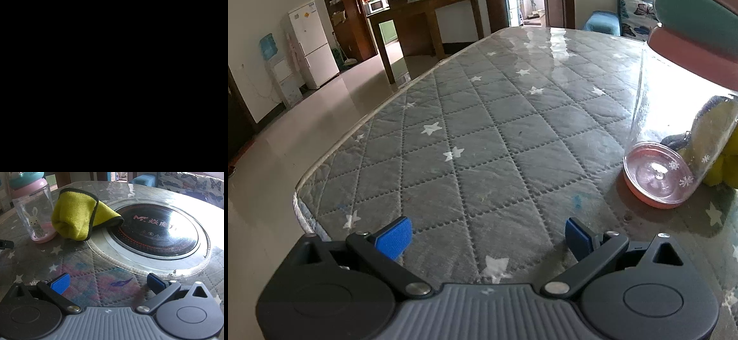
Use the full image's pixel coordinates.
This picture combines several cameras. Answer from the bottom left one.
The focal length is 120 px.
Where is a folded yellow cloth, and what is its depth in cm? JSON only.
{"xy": [76, 216], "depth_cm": 19.2}
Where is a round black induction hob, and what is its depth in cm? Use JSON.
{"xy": [154, 229], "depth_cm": 27.1}
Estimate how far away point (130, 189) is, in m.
0.506
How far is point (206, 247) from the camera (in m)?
0.209
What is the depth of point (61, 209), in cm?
19.9
